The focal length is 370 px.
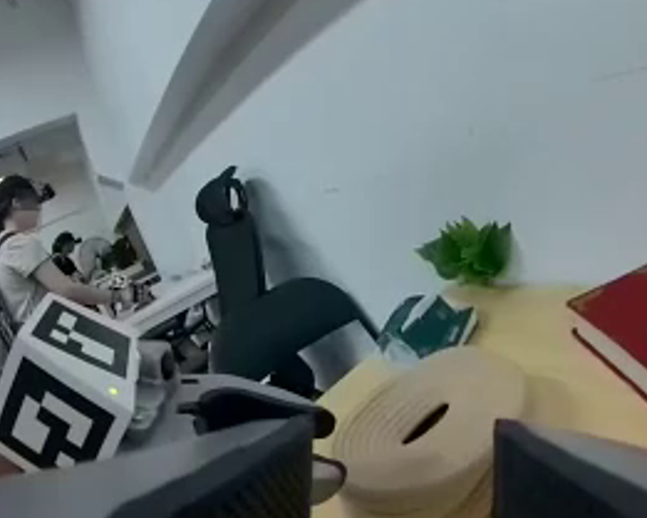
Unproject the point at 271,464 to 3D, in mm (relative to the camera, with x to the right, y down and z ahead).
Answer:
(-13, 49, 84)

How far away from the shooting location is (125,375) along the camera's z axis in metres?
0.187

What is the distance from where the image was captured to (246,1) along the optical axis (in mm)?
778

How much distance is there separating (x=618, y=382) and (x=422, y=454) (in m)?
0.238

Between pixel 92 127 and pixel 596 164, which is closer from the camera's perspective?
pixel 596 164

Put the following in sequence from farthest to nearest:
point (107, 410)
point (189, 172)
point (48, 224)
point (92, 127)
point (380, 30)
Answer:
point (48, 224), point (92, 127), point (189, 172), point (380, 30), point (107, 410)

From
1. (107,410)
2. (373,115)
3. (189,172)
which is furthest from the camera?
(189,172)

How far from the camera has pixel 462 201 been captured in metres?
0.646

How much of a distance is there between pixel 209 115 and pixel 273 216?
0.494 meters

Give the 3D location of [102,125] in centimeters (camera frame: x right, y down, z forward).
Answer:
(-175.0, -100.7, 269.2)

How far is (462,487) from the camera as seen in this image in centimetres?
26.2

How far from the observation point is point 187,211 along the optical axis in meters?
2.228

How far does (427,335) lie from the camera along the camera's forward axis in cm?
51.8

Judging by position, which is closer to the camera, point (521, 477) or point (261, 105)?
point (521, 477)

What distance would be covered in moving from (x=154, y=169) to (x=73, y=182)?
333.8cm

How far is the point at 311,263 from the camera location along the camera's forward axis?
124.1cm

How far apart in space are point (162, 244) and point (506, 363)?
9.703ft

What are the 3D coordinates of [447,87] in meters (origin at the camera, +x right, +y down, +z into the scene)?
(0.202, -0.289, 0.565)

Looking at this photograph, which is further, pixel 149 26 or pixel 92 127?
pixel 92 127

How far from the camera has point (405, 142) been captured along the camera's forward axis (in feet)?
2.282

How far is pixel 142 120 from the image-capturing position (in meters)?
1.597

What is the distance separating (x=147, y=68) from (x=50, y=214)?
459.3cm

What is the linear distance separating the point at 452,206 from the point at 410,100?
8.54 inches
